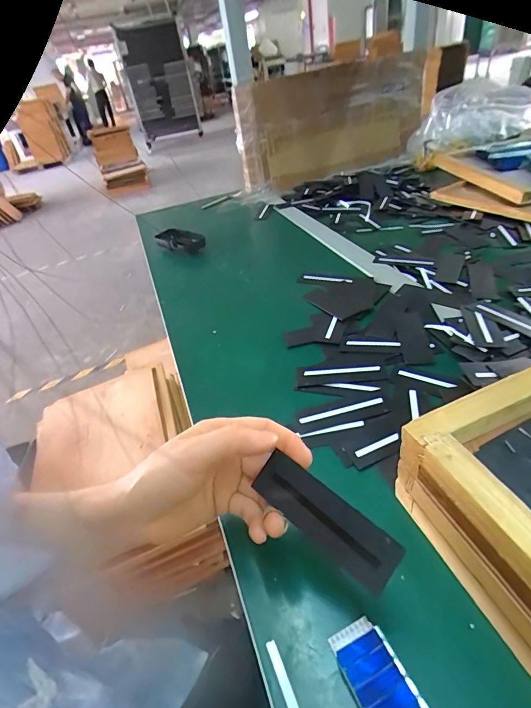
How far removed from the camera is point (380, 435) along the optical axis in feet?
1.113

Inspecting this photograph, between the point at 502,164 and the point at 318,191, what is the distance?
0.398 metres

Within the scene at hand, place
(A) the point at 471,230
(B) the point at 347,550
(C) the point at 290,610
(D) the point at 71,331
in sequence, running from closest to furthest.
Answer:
(B) the point at 347,550
(C) the point at 290,610
(A) the point at 471,230
(D) the point at 71,331

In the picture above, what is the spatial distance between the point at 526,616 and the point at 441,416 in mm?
106

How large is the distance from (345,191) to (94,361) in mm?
1595

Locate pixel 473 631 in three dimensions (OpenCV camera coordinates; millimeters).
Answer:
(121, 161, 223)

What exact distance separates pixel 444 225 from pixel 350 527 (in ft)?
2.156

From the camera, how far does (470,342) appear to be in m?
0.404

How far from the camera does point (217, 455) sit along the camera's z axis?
0.231m

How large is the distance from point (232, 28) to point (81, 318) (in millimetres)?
1689

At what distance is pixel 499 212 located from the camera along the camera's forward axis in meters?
0.676

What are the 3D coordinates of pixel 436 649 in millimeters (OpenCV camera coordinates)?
(100, 173, 225)

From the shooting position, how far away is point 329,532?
22.3cm

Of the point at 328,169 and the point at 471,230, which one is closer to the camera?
the point at 471,230

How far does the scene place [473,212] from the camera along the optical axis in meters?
0.710

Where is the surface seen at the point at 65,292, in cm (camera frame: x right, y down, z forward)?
(-117.6, -35.9, 226.0)

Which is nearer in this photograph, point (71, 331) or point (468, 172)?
point (468, 172)

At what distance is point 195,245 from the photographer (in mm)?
771

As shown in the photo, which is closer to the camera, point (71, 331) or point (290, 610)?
point (290, 610)

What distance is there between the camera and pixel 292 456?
242 mm

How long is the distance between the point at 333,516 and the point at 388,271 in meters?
0.444

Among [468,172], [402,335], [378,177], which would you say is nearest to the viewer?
[402,335]

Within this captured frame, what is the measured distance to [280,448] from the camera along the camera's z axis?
245mm
